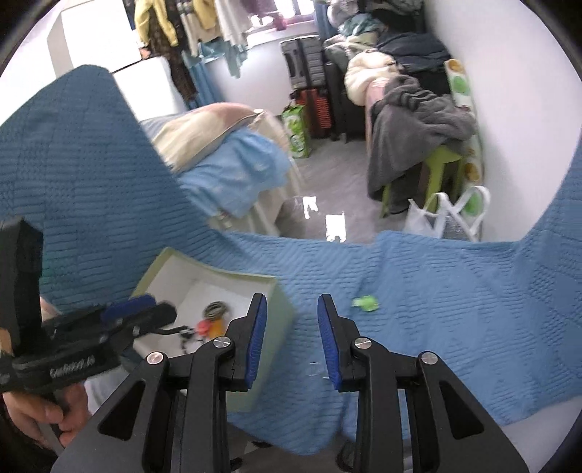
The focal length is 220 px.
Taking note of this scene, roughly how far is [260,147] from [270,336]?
56.4cm

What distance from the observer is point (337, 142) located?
1.529m

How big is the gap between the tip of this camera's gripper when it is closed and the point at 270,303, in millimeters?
132

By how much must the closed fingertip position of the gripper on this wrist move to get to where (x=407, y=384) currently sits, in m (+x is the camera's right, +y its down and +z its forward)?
(0.043, 0.016, -0.067)

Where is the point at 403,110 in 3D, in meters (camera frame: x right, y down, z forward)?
(0.374, -0.431, 0.562)

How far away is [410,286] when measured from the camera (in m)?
0.320

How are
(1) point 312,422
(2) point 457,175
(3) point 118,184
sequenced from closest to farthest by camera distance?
(1) point 312,422 < (3) point 118,184 < (2) point 457,175

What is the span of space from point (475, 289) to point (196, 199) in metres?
0.602

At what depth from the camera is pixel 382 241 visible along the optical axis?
0.384 m

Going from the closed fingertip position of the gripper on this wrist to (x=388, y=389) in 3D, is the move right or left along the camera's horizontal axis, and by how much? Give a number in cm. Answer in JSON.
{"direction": "right", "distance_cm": 3.0}

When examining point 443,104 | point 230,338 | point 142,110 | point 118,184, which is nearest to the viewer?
point 230,338

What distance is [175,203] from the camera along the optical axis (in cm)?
40.3

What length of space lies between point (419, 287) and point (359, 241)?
0.614 m

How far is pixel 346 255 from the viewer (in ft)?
1.279

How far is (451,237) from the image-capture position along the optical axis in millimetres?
568

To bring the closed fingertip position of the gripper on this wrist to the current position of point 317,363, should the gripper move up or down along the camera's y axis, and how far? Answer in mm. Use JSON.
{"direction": "down", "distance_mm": 135}

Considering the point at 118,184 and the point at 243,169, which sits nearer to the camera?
the point at 118,184

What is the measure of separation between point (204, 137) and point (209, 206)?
0.585ft

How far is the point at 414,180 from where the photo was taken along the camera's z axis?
0.832 meters

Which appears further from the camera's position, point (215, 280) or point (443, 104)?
point (443, 104)

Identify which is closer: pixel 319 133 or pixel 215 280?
pixel 215 280

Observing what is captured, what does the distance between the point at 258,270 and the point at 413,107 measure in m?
0.664

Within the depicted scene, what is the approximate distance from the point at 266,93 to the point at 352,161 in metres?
1.282

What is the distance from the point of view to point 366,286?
1.096 feet

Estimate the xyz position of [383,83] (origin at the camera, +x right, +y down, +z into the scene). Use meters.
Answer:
(0.404, -0.683, 0.715)

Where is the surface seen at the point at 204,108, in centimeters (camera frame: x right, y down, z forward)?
(-24.4, -38.4, 52.4)

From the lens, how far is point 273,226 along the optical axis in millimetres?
849
